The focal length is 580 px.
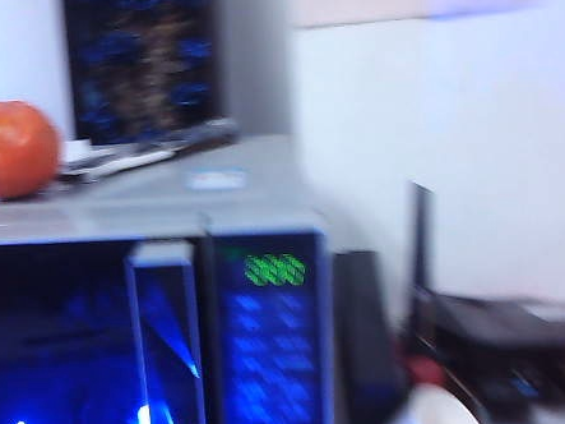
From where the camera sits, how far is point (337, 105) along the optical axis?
747 millimetres

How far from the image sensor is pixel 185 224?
1.296 feet

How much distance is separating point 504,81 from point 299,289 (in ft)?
1.590

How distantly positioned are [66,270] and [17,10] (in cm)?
71.0

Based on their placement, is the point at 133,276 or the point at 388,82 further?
the point at 388,82

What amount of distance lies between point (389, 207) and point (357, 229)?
0.051 metres

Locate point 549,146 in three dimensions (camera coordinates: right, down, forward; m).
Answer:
(0.332, -0.082, 0.757)

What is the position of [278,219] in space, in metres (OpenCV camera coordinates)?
(-0.003, 0.005, 0.395)

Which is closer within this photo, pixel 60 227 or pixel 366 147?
pixel 60 227

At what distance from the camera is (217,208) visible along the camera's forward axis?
1.386ft

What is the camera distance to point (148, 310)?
349 millimetres

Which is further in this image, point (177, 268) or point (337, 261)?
point (337, 261)

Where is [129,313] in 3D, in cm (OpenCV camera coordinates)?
(-10.2, 6.8, 38.0)

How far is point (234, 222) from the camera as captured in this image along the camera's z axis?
393mm

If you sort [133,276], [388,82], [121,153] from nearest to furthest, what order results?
[133,276] → [121,153] → [388,82]

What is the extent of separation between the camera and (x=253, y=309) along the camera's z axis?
1.269 ft

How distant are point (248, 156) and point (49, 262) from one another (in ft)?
0.862

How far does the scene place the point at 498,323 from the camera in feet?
2.024

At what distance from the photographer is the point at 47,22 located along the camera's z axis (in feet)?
3.011

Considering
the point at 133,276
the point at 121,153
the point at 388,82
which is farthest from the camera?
the point at 388,82

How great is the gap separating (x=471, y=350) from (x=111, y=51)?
2.001ft

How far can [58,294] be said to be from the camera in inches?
14.90

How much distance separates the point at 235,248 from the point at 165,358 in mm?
82
